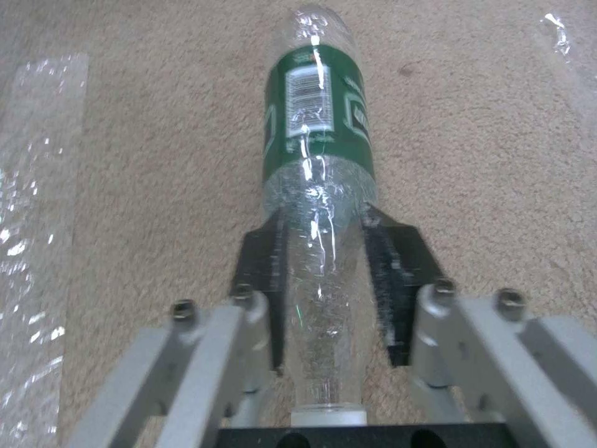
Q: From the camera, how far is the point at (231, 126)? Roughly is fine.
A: 213 millimeters.
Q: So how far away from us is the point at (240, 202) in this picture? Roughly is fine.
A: 191 millimeters.
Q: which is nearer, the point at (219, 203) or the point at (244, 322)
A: The point at (244, 322).
